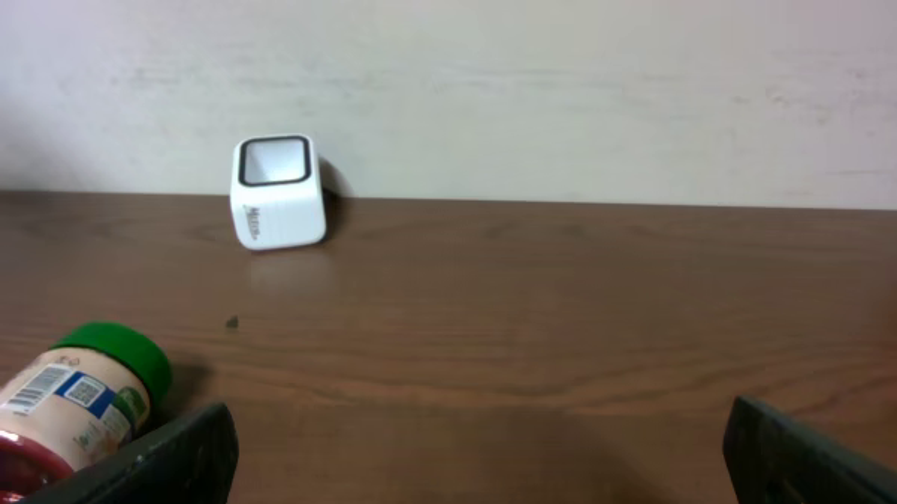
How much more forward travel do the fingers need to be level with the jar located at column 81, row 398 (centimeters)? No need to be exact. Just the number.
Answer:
12
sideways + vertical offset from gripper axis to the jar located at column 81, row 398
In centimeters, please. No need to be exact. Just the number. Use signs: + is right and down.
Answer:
-20, 9
